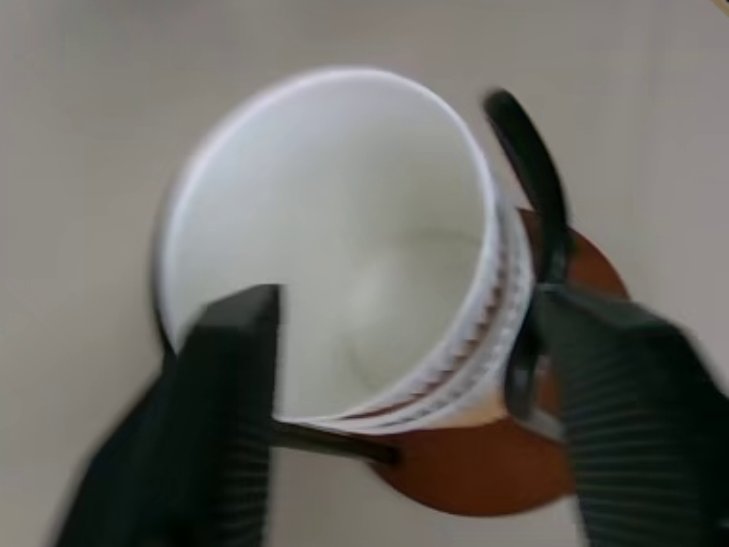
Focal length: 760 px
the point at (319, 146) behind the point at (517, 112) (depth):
0.028 m
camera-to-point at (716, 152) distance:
0.250 m
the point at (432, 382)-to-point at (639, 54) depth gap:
0.110 m
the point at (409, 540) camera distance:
0.251 m
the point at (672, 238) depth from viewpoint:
0.249 m
